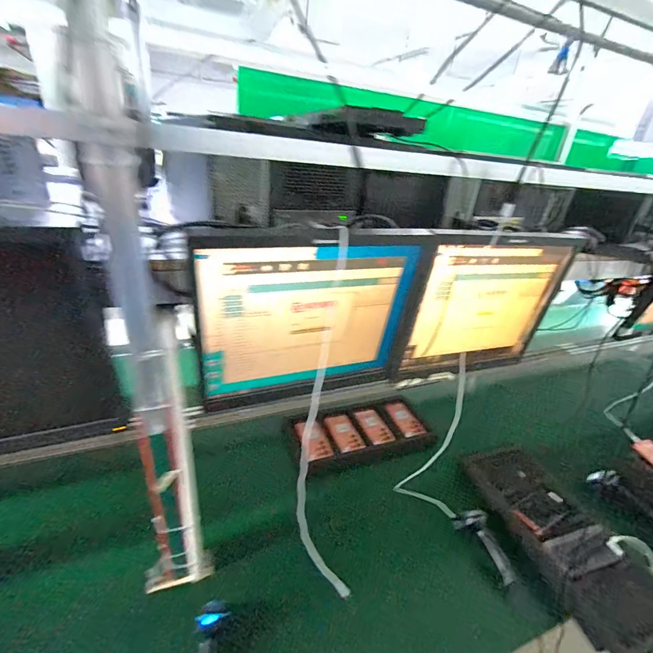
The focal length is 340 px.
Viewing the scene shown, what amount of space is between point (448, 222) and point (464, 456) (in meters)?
0.729

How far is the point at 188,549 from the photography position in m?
0.696

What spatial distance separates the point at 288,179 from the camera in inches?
20.63

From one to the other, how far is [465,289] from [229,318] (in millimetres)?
426

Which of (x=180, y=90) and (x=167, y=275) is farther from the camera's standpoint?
(x=180, y=90)

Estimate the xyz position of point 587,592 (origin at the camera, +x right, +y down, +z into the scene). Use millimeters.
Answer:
(581, 592, 765)

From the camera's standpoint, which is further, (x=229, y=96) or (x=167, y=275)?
(x=229, y=96)

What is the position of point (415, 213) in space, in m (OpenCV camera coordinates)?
(0.179, -0.226, 0.689)

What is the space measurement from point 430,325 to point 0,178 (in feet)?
2.354

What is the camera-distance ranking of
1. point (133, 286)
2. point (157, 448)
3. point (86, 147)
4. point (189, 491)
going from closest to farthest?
point (86, 147) < point (133, 286) < point (157, 448) < point (189, 491)

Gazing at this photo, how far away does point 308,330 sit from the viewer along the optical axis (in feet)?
1.909

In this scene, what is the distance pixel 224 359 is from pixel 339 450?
667 millimetres

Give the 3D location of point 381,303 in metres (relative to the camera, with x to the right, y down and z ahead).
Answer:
(0.094, -0.038, 0.587)

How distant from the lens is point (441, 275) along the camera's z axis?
1.971ft

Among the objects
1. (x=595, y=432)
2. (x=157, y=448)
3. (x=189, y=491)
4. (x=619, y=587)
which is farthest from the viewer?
(x=595, y=432)

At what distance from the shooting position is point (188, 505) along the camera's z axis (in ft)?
2.120

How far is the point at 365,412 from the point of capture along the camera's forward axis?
1218 millimetres

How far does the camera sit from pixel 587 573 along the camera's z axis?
785 millimetres

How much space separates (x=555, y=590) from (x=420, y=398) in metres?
0.705

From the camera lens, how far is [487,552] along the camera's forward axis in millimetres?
830

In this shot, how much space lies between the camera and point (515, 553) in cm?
82.3

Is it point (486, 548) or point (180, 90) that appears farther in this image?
point (180, 90)

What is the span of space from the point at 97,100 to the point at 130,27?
829mm
